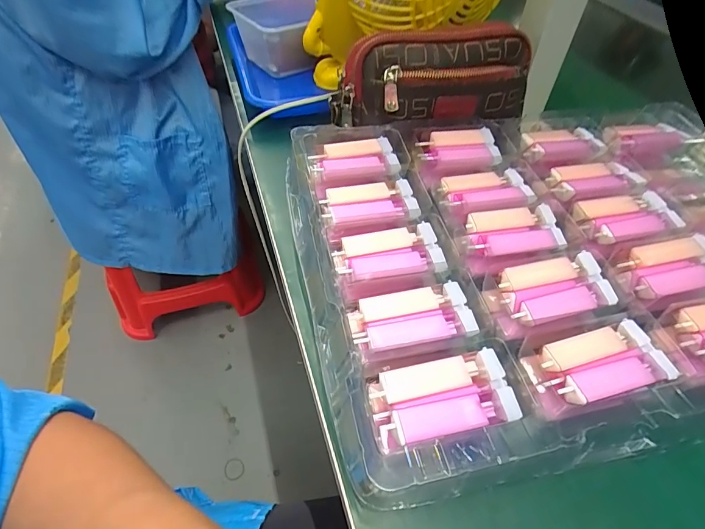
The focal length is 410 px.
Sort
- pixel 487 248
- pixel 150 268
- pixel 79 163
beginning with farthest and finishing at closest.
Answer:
pixel 150 268 > pixel 79 163 > pixel 487 248

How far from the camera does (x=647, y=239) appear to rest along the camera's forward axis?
0.304m

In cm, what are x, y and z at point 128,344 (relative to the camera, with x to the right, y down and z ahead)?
(-64.5, 22.9, 118.8)

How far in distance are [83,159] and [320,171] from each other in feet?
2.139

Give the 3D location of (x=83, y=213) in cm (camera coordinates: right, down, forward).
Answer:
(-56.7, -10.8, 86.9)

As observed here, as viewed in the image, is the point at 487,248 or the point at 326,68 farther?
the point at 326,68

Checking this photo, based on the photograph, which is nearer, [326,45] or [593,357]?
[593,357]

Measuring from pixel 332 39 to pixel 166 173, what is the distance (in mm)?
480

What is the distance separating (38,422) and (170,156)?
66.6cm

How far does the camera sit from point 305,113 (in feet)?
1.513

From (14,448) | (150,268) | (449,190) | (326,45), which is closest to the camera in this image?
(14,448)

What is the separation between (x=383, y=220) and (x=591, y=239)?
165 mm

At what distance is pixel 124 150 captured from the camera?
0.756 m

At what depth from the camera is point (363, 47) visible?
353 millimetres

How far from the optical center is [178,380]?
1.073m

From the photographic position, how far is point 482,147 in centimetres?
36.7

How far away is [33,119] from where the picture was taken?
2.333ft

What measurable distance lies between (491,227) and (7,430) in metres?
0.321

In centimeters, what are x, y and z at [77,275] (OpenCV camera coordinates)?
(-84.8, 3.5, 127.2)

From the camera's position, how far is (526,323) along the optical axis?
0.263 m

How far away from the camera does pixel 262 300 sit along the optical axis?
4.200ft

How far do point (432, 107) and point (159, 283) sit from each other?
0.988 meters

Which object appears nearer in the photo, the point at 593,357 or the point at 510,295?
the point at 593,357
